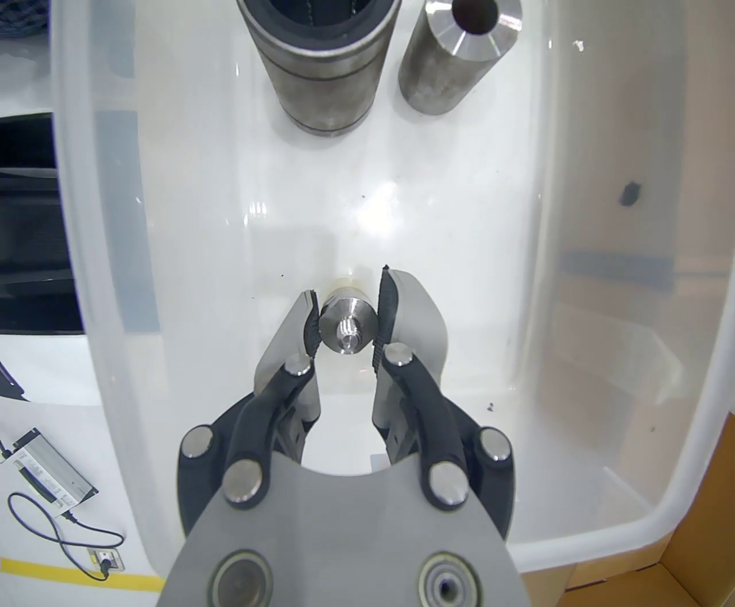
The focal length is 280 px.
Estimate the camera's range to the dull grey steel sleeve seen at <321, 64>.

Looks like 8 centimetres.

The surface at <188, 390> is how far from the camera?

17 centimetres, roughly.

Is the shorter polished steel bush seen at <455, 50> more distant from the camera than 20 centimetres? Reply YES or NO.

NO.

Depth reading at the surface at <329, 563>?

Looks like 5 centimetres.

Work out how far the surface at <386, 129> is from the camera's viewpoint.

The surface at <386, 129> sits about 15 centimetres away.

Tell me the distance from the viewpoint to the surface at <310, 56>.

8 centimetres or so.

